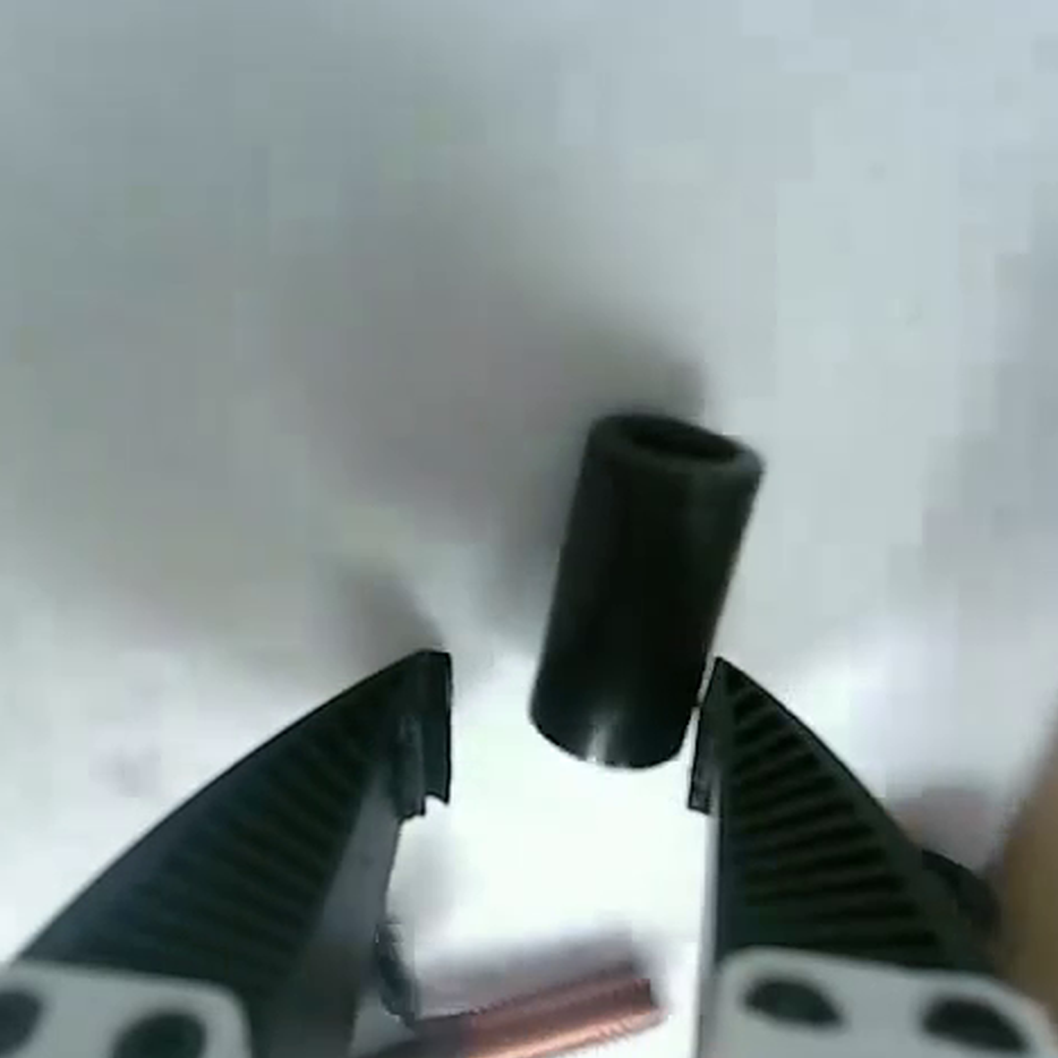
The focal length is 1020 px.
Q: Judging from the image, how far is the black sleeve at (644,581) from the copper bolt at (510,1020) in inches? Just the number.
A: 2.7
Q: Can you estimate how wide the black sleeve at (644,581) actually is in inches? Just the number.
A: 0.7
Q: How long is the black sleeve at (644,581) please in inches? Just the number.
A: 1.5
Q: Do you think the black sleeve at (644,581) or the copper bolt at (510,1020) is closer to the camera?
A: black sleeve
